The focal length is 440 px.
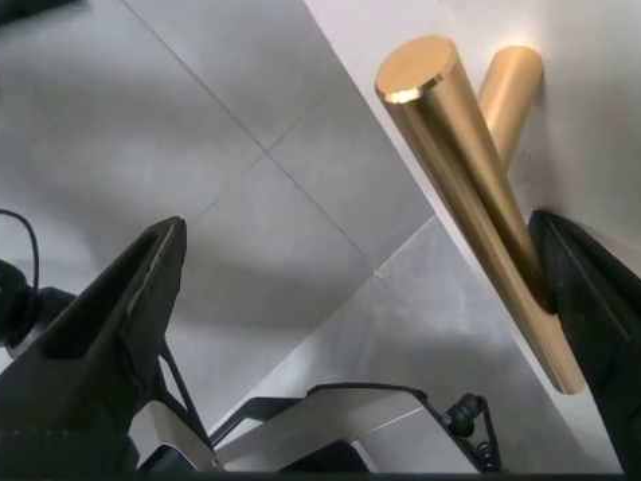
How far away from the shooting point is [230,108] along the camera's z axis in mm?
591

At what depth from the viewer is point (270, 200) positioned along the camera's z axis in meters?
0.707

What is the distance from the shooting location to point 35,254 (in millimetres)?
606

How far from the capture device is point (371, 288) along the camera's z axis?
92.2 cm

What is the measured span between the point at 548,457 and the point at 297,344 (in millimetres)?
506

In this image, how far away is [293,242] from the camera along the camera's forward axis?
776 mm

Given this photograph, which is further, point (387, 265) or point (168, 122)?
point (387, 265)

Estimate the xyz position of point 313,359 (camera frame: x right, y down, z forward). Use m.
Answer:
(-0.013, 0.249, 0.924)

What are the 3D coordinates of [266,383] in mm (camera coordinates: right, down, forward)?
(-118, 317, 977)

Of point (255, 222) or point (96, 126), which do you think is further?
point (255, 222)

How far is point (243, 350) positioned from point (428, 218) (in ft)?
1.497

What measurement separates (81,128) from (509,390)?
27.94 inches

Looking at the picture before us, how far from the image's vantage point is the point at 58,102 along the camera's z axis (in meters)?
0.511

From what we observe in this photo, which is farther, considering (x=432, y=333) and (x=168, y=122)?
(x=432, y=333)

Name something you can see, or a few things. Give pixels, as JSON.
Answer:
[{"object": "handle", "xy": [475, 187]}]

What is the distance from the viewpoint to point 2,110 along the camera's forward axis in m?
0.494

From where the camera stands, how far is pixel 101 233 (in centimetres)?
62.8

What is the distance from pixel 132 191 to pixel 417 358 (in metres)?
0.553
